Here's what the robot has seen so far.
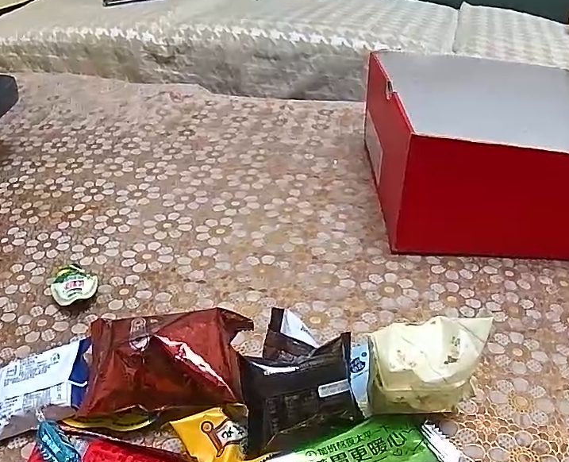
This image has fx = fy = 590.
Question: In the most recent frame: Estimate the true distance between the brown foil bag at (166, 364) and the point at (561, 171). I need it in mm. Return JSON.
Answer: {"value_mm": 323}

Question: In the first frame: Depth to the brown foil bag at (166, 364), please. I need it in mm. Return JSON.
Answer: {"value_mm": 315}

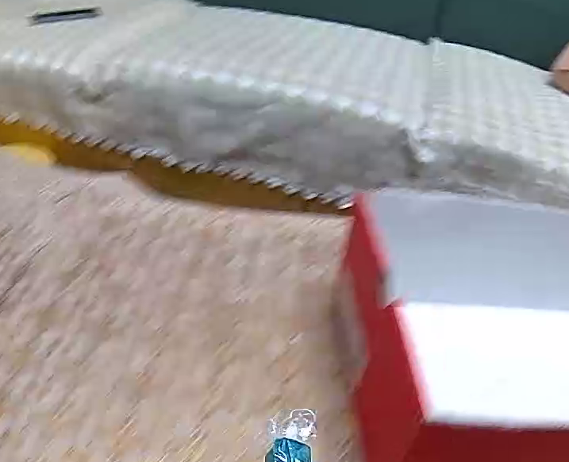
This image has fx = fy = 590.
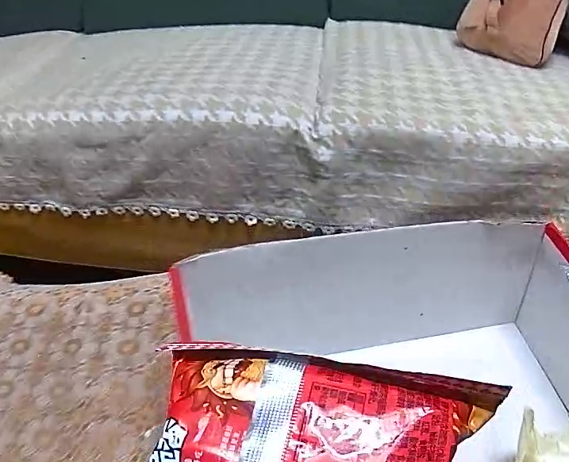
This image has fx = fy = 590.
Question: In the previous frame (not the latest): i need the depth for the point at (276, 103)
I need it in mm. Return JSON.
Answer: {"value_mm": 1036}

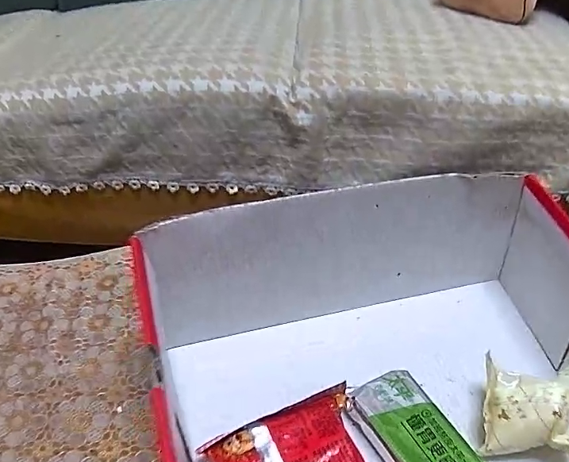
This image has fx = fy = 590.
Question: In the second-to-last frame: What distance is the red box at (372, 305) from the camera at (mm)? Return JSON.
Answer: {"value_mm": 429}

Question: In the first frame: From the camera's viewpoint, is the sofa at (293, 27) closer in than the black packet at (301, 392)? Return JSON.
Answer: {"value": false}

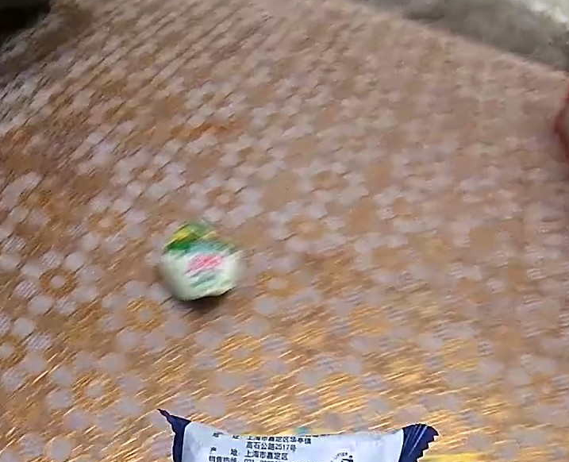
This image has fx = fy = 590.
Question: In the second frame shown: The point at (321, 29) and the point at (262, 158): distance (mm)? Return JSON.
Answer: {"value_mm": 480}

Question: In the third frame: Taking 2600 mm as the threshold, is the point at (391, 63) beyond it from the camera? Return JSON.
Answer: {"value": false}

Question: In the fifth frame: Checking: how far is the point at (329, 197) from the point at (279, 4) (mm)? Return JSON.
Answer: {"value_mm": 284}

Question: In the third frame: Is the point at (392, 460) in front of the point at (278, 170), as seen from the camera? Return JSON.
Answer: {"value": true}

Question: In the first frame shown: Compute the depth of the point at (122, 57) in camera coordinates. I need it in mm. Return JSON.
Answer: {"value_mm": 1327}

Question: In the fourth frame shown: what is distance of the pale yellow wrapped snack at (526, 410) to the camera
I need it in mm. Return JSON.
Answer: {"value_mm": 324}

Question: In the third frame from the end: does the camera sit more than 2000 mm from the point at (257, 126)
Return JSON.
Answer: {"value": false}

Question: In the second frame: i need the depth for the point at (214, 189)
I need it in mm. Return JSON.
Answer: {"value_mm": 1152}

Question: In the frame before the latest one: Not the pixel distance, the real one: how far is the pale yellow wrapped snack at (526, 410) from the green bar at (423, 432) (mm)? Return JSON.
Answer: {"value_mm": 65}

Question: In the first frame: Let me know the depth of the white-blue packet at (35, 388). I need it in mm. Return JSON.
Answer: {"value_mm": 330}

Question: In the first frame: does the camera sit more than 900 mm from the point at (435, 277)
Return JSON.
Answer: {"value": false}

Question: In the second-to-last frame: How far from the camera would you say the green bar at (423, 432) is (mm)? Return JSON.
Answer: {"value_mm": 337}

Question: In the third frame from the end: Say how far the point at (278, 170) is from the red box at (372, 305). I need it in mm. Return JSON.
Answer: {"value_mm": 580}

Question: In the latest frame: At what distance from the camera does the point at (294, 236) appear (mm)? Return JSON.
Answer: {"value_mm": 324}

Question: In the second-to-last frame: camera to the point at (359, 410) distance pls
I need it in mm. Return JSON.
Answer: {"value_mm": 355}

